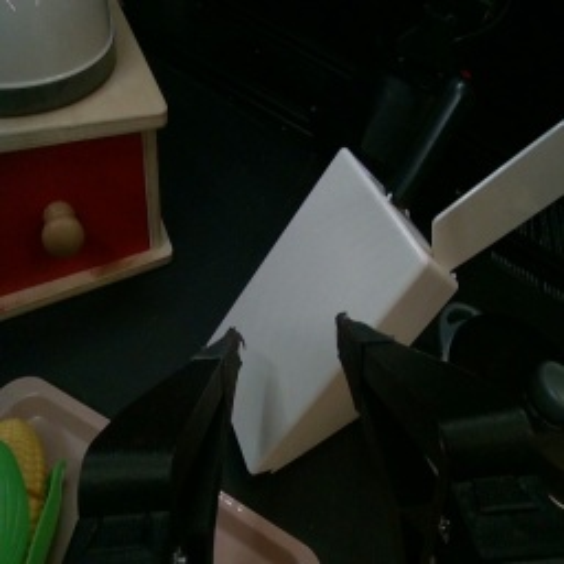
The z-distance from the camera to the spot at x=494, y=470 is 71 millimeters.
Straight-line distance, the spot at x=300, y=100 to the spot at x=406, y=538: 438 millimeters.
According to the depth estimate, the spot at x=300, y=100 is 464 millimeters from the camera.
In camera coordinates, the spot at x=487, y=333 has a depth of 245 millimeters.
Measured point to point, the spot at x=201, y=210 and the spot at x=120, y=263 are 89 millimeters apart.
